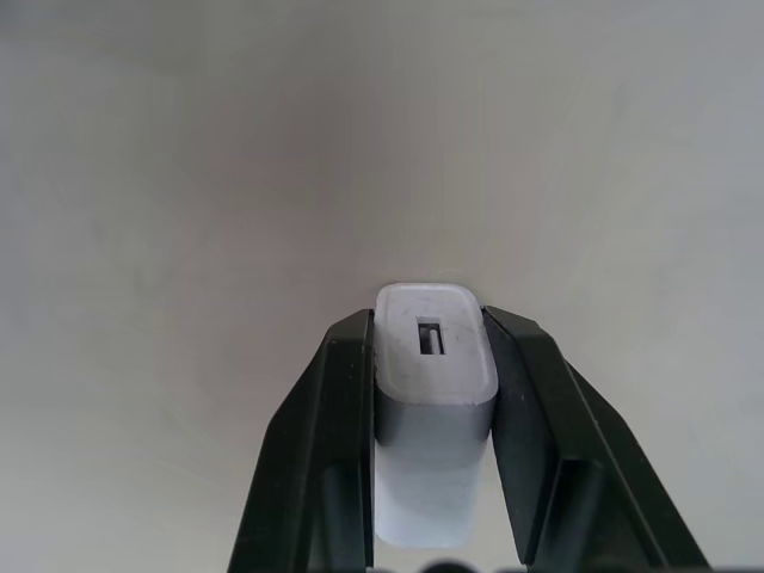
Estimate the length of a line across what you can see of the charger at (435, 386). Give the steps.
Actual size ≈ 5.8 cm
Edges: (435, 283), (437, 547)
Size in pixels = √((437 − 435)² + (547 − 283)²) = 264 px
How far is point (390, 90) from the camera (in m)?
0.084
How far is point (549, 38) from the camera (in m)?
0.079
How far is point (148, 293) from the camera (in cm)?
11.2
